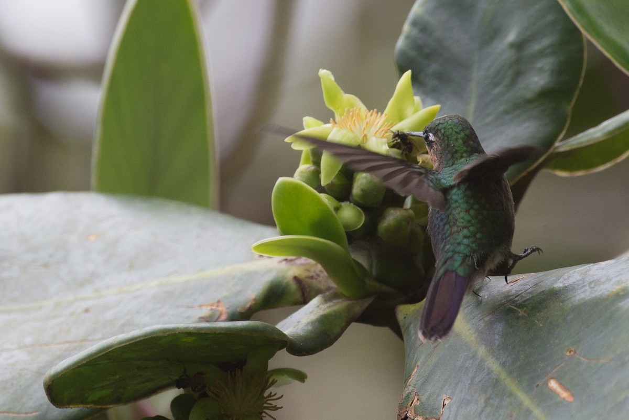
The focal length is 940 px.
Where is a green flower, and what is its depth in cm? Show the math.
Location: (362, 122)
Opposite edges: (286, 141), (439, 106)
Apparent span = √((439 - 286)² + (141 - 106)²) = 157 px
Physical span ≈ 5.9 cm
Distance from the camera = focal length × physical span / apparent span = 940 × 5.9 / 157 = 35.3 cm
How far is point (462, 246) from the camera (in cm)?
31.1
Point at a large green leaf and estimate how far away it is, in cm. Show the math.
Location: (157, 360)
Opposite edges: (44, 387), (283, 334)
Apparent span = √((283 - 44)² + (387 - 334)²) = 245 px
Physical span ≈ 7.6 cm
Distance from the camera = focal length × physical span / apparent span = 940 × 7.6 / 245 = 29.2 cm
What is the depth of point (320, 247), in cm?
31.7
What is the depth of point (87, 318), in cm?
36.6
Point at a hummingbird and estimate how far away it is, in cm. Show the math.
Location: (452, 209)
Opposite edges: (425, 126), (475, 287)
Apparent span = √((475 - 425)² + (287 - 126)²) = 169 px
Physical span ≈ 5.7 cm
Distance from the camera = focal length × physical span / apparent span = 940 × 5.7 / 169 = 31.7 cm
